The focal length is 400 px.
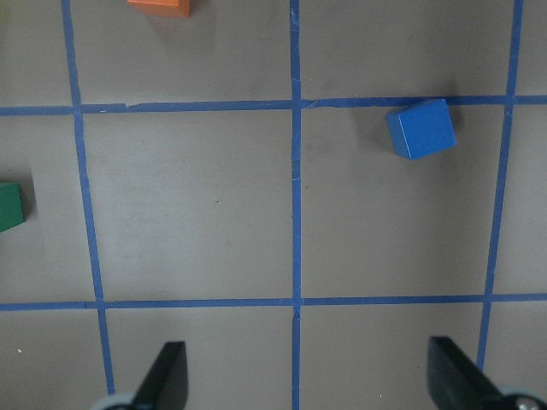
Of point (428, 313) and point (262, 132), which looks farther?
point (428, 313)

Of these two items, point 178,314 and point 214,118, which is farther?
point 178,314

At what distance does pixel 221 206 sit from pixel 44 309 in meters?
0.265

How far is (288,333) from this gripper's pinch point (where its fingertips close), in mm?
363

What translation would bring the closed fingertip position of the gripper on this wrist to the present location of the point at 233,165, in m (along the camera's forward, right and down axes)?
(0.299, -0.060, -0.104)

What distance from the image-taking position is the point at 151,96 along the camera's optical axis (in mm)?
442

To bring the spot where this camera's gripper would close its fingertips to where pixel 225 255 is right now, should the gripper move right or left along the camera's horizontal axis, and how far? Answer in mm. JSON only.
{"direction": "left", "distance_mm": 73}

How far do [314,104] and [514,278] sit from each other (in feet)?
1.069

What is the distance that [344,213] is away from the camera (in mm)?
472

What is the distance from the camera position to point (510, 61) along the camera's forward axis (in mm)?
433

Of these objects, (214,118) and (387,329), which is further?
(387,329)

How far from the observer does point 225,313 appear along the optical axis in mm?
501

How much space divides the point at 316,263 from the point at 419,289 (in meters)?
0.132

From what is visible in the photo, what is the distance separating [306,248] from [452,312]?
20.4 cm

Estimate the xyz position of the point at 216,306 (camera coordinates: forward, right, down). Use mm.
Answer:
(499, -74, 127)

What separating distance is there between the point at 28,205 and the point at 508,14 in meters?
0.581

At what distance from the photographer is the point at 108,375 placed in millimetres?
521

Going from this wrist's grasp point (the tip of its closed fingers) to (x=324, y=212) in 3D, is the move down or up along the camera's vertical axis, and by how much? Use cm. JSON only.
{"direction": "up", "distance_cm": 4.9}

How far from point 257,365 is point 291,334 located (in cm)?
6.2

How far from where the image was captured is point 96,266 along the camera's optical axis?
48.7 centimetres

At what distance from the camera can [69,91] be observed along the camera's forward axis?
44.0 centimetres

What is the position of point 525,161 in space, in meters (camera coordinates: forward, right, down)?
(0.458, 0.289, -0.050)

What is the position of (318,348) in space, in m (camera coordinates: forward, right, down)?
(0.512, 0.055, 0.184)

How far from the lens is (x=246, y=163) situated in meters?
0.458

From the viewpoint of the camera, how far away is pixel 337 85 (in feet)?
1.441
